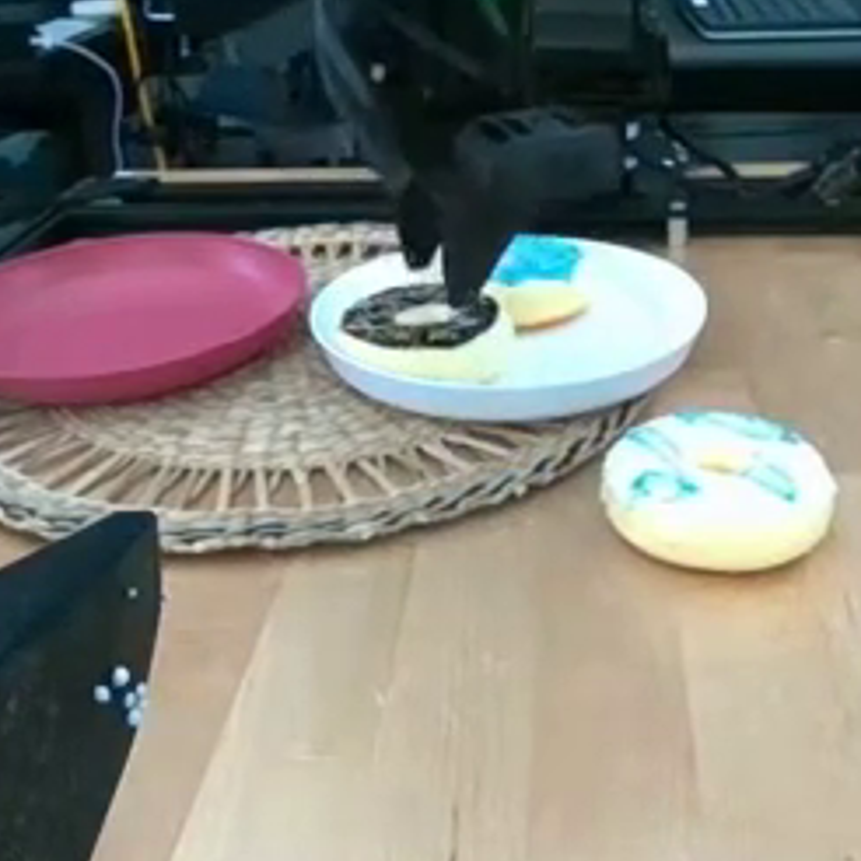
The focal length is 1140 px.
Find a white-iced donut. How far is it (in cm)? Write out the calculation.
Position in the image: (715, 477)
Edge pixels: (602, 478), (832, 504)
Apparent size = sqrt((832 - 602)**2 + (504 - 478)**2) = 231 px
Actual size ~ 8.1 cm
Distance from the camera = focal length * actual size / apparent size = 1140 * 8.1 / 231 = 40.0 cm
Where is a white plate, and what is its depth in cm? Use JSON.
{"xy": [600, 358], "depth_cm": 51.4}
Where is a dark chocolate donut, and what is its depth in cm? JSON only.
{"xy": [372, 323], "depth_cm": 53.0}
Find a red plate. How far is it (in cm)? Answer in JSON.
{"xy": [110, 320], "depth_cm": 61.2}
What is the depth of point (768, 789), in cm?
31.0
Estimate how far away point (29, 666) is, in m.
0.077
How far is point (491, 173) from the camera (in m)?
0.383
